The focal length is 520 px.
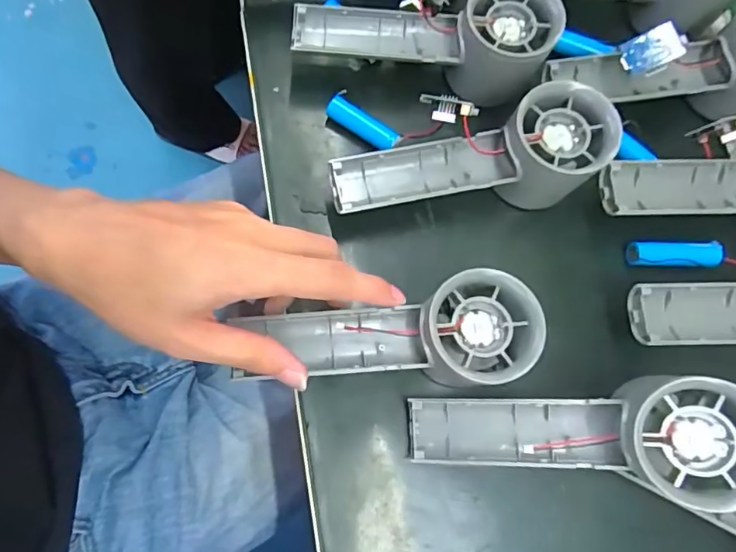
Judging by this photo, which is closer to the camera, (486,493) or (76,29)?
(486,493)

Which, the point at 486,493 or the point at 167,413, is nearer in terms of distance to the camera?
the point at 486,493

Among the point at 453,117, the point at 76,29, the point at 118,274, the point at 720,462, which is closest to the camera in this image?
the point at 118,274

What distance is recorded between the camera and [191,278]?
0.699 ft

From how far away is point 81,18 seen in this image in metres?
1.079

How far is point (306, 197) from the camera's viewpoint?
333 mm

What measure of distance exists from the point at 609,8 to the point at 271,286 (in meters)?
0.308

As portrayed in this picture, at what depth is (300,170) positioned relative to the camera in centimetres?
33.5

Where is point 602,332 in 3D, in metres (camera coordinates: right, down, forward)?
(0.139, 0.034, 0.334)

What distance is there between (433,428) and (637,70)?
0.245 meters

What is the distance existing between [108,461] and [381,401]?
232 mm

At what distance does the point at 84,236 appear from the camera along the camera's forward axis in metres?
0.217

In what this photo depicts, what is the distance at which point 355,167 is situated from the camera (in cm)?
31.1

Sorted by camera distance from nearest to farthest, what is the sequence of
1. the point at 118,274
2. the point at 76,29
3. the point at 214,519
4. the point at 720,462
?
1. the point at 118,274
2. the point at 720,462
3. the point at 214,519
4. the point at 76,29

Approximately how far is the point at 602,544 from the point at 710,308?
5.76 inches

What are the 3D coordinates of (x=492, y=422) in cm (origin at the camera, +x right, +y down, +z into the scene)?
(6.6, 8.0, 29.5)

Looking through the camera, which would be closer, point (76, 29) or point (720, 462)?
point (720, 462)

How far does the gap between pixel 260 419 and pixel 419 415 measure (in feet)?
0.682

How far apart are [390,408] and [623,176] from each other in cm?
19.5

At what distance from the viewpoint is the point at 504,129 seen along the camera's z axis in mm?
319

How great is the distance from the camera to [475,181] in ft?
1.042

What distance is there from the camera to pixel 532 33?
0.329 m

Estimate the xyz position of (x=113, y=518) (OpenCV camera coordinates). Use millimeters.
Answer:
(-204, 194, 395)
